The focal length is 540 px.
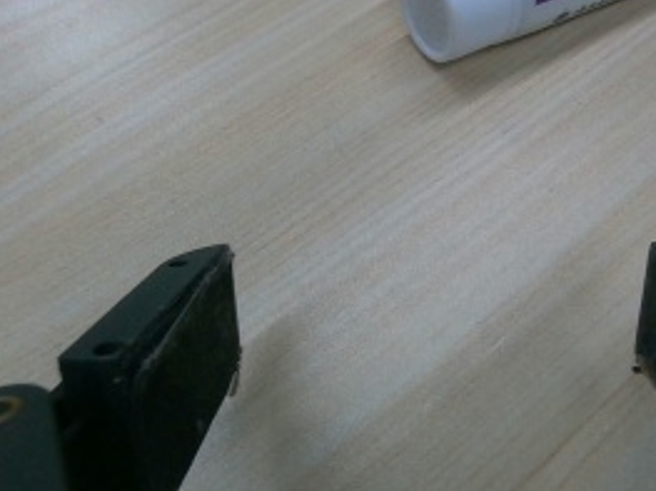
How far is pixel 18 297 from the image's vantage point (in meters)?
0.129

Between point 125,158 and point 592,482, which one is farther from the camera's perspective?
point 125,158

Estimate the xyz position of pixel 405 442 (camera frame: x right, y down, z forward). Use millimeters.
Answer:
(16, 39, 107)

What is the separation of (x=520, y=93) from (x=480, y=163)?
2.5 centimetres

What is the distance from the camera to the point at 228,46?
154mm

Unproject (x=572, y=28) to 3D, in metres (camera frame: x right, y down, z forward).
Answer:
(0.070, -0.062, 0.145)

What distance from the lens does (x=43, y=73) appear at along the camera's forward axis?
15.6 cm

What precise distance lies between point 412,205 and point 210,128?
0.184 feet

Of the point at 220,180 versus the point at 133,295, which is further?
the point at 220,180

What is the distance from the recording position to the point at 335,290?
0.399ft

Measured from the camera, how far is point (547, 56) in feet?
0.466

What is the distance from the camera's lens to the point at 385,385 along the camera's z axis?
112 millimetres

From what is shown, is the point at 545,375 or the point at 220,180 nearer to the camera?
the point at 545,375

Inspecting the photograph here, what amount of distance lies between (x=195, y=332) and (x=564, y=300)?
0.259ft

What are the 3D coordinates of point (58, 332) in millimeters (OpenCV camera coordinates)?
(-57, 19, 125)

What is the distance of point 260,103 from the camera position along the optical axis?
0.145 metres

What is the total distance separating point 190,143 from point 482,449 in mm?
100

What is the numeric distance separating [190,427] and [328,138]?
0.266 feet

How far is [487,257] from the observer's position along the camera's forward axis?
0.396 ft

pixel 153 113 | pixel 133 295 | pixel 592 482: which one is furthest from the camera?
pixel 153 113

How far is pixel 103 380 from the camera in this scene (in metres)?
0.064

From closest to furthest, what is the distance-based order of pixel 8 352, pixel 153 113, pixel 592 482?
pixel 592 482 → pixel 8 352 → pixel 153 113
